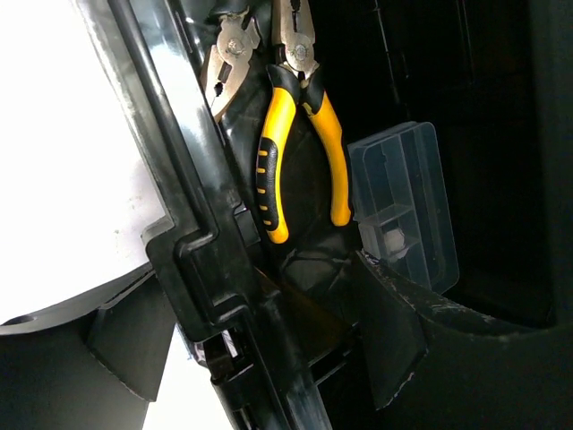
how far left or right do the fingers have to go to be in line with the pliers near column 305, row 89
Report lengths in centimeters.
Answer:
Right: 1.7 centimeters.
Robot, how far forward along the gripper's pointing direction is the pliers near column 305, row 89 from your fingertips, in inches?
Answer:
2.7 inches.
